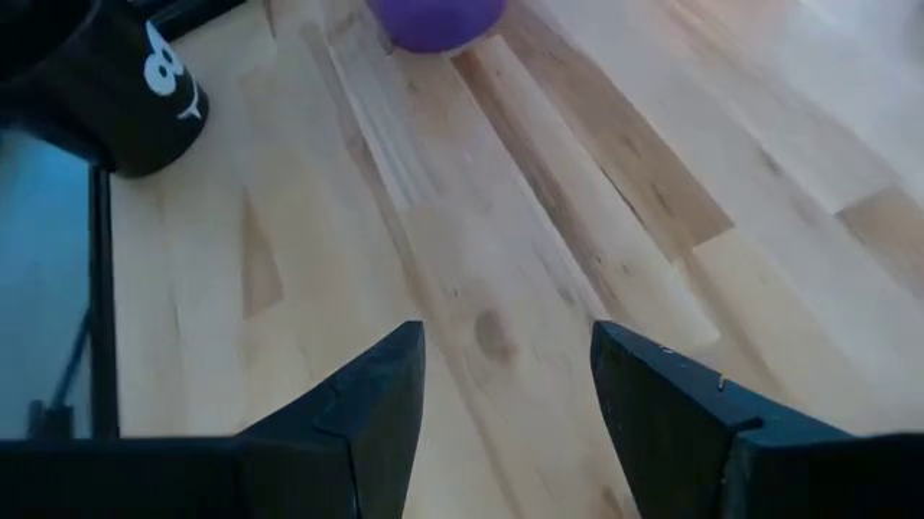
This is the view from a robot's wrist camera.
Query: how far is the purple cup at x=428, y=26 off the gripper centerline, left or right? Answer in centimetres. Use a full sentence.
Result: Compared with the fingertips, the purple cup at x=428, y=26 sits off to the side by 4.5 cm left.
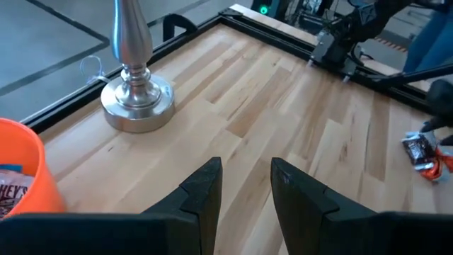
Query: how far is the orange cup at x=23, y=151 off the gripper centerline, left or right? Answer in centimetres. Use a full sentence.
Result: Compared with the fingertips, the orange cup at x=23, y=151 sits off to the side by 25.1 cm left.
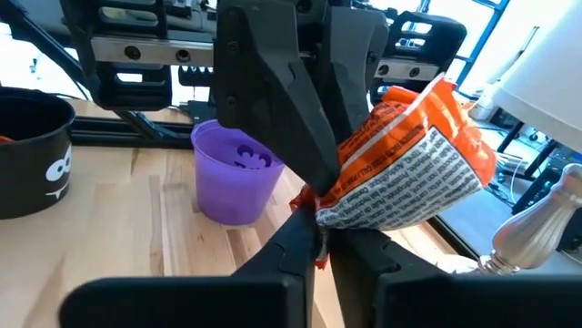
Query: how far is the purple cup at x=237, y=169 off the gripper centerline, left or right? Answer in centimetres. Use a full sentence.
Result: Compared with the fingertips, the purple cup at x=237, y=169 sits off to the side by 8.8 cm left.
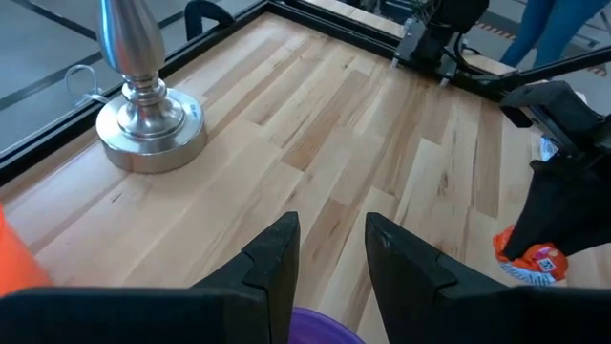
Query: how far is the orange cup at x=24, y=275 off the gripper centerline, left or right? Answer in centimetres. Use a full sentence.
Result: Compared with the fingertips, the orange cup at x=24, y=275 sits off to the side by 22.6 cm left.
